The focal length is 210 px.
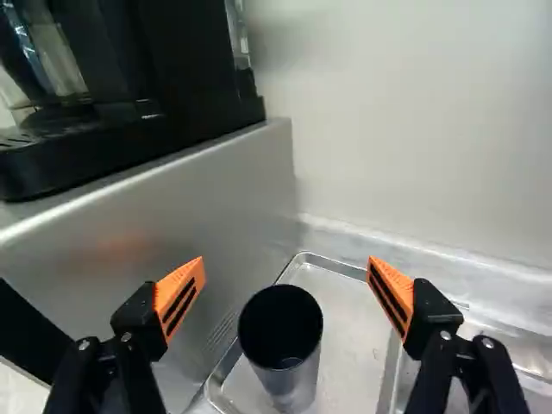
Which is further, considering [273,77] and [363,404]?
[273,77]

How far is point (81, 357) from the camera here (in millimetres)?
93

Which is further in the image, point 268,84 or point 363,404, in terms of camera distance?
point 268,84

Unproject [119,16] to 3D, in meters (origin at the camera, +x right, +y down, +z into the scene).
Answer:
(-0.128, -0.155, 0.154)

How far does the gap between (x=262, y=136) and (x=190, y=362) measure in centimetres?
30.1

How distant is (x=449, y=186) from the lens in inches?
13.15

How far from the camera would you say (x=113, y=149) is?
163 millimetres

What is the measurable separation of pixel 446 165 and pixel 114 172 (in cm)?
42.5

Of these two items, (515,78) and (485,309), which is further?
(485,309)

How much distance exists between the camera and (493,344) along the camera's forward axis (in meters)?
0.097

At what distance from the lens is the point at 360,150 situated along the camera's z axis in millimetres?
375

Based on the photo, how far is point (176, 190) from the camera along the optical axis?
18.7cm

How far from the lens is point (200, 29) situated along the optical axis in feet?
0.676

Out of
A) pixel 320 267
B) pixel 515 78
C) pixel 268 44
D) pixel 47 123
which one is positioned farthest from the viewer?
pixel 320 267

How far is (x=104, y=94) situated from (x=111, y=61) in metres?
0.035

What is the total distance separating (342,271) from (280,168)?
0.892ft

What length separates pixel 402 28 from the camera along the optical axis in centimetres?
26.9

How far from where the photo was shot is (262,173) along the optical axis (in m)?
0.297

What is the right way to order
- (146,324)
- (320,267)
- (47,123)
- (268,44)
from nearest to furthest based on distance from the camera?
(146,324) → (47,123) → (268,44) → (320,267)

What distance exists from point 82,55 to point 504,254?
623mm

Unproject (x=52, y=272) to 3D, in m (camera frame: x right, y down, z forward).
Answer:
(-0.145, 0.036, 0.126)

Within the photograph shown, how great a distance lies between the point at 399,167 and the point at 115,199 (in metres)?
0.391

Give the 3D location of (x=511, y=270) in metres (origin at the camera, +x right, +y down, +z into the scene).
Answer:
(0.376, 0.092, 0.331)
